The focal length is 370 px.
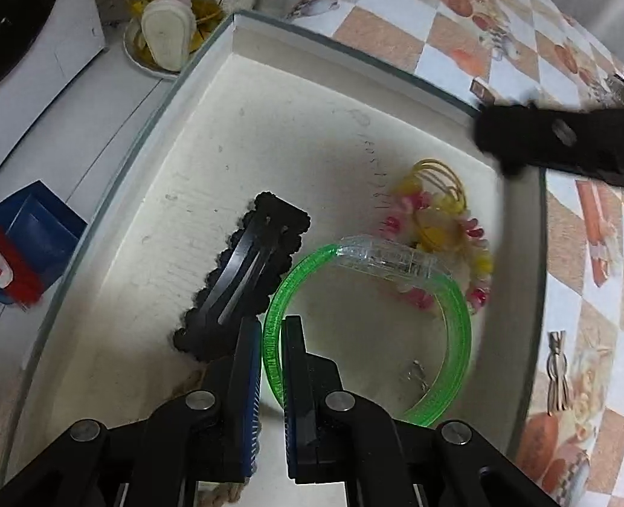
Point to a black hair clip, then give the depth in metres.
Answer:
(244, 266), 0.164 metres

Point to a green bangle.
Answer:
(389, 297)

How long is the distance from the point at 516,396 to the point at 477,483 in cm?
12.9

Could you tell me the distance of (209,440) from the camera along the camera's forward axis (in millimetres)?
73

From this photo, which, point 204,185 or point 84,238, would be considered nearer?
point 84,238

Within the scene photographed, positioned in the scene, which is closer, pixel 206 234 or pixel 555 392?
pixel 206 234

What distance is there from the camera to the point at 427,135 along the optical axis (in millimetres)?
224

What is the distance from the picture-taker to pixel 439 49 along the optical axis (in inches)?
10.36

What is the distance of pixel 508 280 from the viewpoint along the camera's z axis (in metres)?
0.203

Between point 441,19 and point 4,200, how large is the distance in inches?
35.24

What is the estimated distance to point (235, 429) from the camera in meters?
0.075

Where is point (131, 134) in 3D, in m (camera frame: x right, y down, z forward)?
(-0.427, -0.284, 0.784)

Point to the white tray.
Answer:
[269, 121]

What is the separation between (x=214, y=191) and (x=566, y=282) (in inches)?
9.77

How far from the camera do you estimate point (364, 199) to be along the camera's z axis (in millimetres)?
195

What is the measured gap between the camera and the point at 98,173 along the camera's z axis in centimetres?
74.0

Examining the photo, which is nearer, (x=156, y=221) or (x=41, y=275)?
(x=156, y=221)

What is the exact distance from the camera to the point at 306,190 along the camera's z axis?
18.9 cm

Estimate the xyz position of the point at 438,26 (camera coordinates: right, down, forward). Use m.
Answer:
(0.120, -0.199, 0.276)

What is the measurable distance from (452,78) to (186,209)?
0.223 metres
